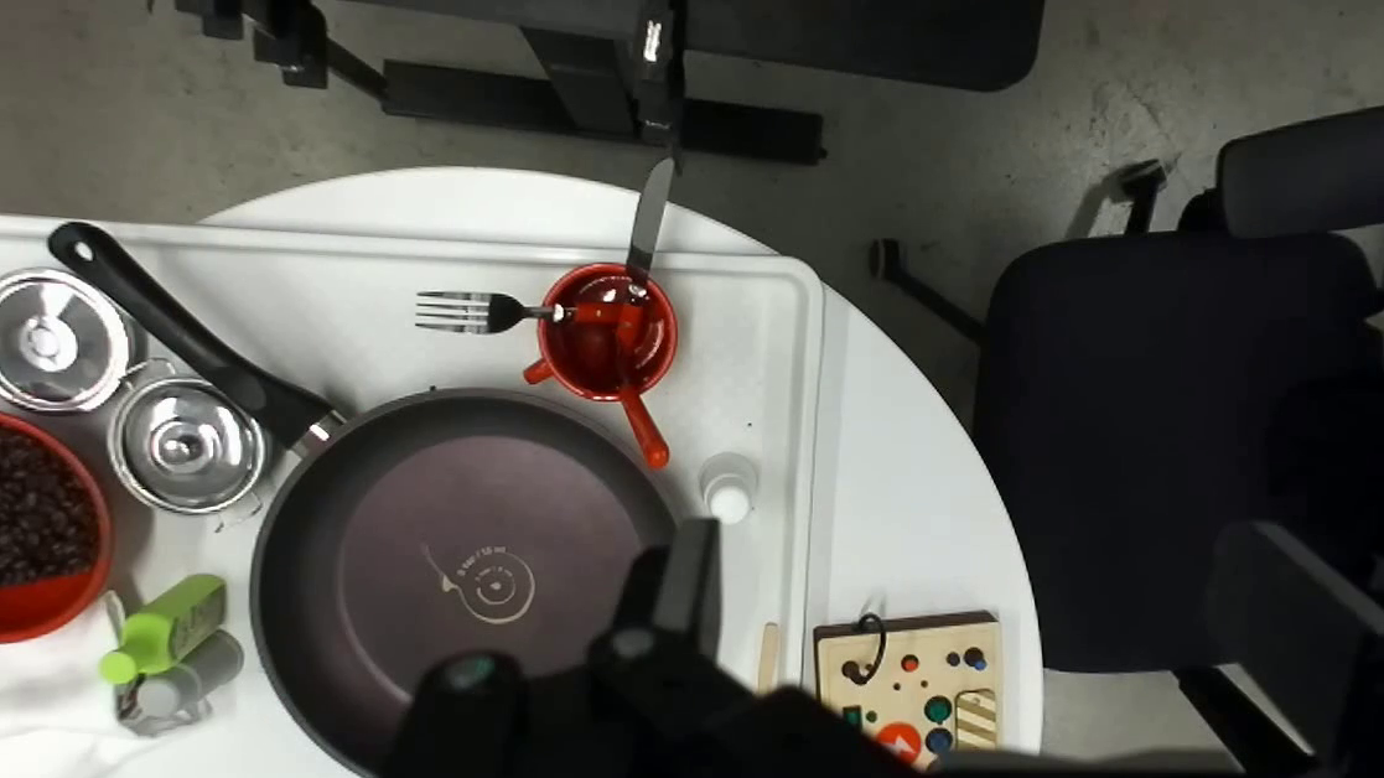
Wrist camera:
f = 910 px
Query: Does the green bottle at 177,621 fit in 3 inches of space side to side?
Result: Yes
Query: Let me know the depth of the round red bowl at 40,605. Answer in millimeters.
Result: About 646 millimeters from the camera.
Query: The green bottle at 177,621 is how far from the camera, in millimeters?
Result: Around 601 millimeters.
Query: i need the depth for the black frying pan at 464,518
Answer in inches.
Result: 27 inches.
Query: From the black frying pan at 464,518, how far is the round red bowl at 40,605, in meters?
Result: Around 0.29 meters.
